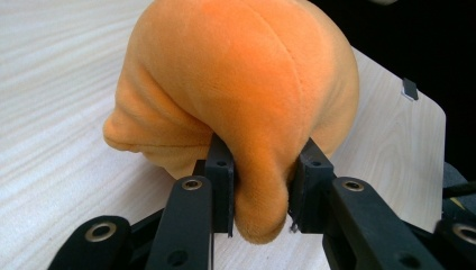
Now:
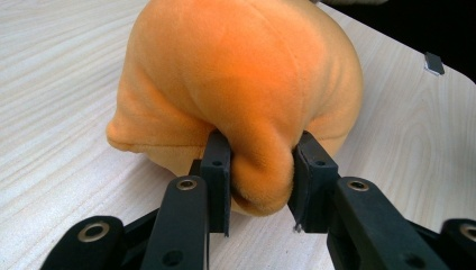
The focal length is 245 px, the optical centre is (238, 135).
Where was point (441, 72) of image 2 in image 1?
[416, 98]
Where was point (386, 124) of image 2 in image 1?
[364, 144]
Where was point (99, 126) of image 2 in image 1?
[97, 128]
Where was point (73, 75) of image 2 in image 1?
[73, 75]
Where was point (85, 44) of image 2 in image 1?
[86, 44]
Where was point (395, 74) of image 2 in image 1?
[375, 97]
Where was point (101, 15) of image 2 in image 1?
[102, 15]
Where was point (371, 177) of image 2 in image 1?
hidden
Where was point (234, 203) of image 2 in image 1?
hidden
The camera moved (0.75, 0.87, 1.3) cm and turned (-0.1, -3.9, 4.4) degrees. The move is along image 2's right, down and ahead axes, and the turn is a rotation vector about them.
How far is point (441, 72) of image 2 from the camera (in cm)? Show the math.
Match in image 1: (416, 98)
Lens distortion: small
Without the rotation = (416, 98) rotated by (0.1, 3.9, -4.4) degrees = (439, 81)
Shift in y = 81 - 72 = 9 px, too small to triangulate
Depth ≈ 32.3 cm
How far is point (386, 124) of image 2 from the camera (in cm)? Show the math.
Match in image 1: (364, 144)
Lens distortion: small
Without the rotation = (364, 144) rotated by (0.1, 3.9, -4.4) degrees = (386, 133)
Shift in y = 133 - 124 = 9 px, too small to triangulate
Depth ≈ 23.7 cm
